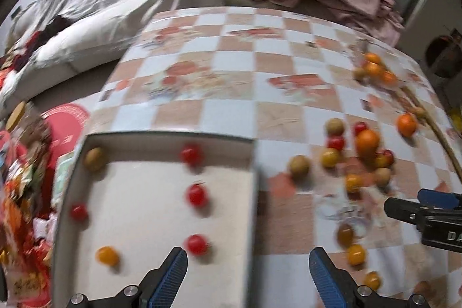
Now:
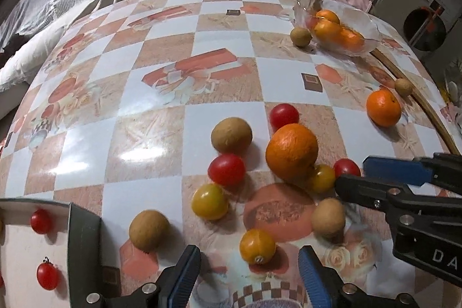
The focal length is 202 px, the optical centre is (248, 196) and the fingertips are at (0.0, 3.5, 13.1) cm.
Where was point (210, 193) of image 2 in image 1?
[332, 152]
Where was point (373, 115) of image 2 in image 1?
[400, 129]
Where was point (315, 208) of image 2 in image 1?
[375, 172]
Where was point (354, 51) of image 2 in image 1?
[389, 86]
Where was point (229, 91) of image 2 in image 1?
[325, 103]
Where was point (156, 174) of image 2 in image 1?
[292, 140]
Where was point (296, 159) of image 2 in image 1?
[373, 146]
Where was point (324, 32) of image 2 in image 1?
[372, 72]
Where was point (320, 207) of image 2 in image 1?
[379, 172]
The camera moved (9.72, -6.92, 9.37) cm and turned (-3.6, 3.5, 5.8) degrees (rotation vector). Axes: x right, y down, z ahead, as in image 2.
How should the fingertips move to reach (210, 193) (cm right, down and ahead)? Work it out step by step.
In image 1: (332, 152)
Lens distortion: too large to triangulate
Estimated depth ~ 11.5 cm
Right of the camera = (x - centre x) * depth / focal length = (210 - 248) * 11.5 / 202 = -2.2 cm
Down from the camera = (y - centre y) * depth / focal length = (193 - 196) * 11.5 / 202 = -0.2 cm
Offset = (right, down, depth) - fingertips = (-2.2, -0.2, 11.5) - (0.0, 3.5, 13.1) = (-2.2, -3.7, -1.6) cm
Is that point where the fingertips would close? no
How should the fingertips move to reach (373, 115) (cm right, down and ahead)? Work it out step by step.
In image 1: (400, 129)
Lens distortion: too large to triangulate
Estimated depth ~ 15.9 cm
Right of the camera ~ 12.2 cm
Down from the camera ~ -7.9 cm
Offset = (right, down, depth) - fingertips = (12.2, -7.9, 15.9) - (0.0, 3.5, 13.1) = (12.2, -11.4, 2.8) cm
Is that point where the fingertips would close? no
